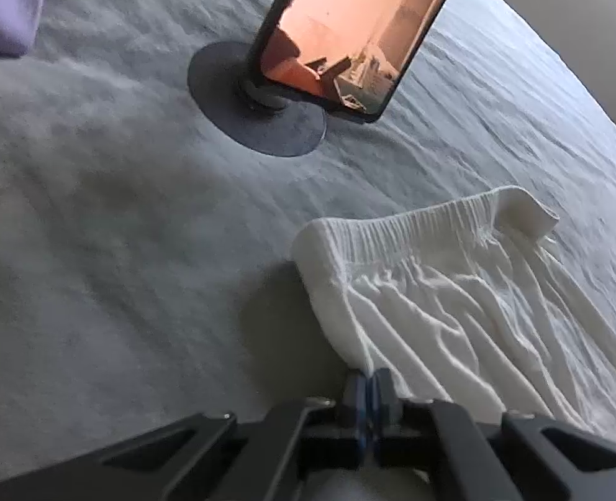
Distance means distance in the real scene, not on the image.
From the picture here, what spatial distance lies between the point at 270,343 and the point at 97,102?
4.70 inches

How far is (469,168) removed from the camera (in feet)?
1.069

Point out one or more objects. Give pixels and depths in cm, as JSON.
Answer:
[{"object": "round black stand", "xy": [230, 102], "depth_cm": 22.2}]

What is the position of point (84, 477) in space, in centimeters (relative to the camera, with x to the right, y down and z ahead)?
(-4.0, 3.9, 6.8)

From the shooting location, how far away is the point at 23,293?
0.118 meters

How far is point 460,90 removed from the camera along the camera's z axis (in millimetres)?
420

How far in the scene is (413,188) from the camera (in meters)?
0.267

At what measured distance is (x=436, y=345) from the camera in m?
0.178

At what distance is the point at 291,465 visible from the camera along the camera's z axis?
0.079 m

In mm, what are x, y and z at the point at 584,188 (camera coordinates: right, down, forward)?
(350, -83, 514)

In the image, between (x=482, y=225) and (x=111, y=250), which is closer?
(x=111, y=250)

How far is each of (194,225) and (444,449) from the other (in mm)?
121

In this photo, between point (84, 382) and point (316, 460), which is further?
point (84, 382)

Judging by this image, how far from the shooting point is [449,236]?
21.8cm

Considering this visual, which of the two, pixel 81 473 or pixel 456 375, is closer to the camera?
pixel 81 473

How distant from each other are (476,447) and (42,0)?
248mm

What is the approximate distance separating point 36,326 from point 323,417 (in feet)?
0.277

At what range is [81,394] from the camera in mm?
113
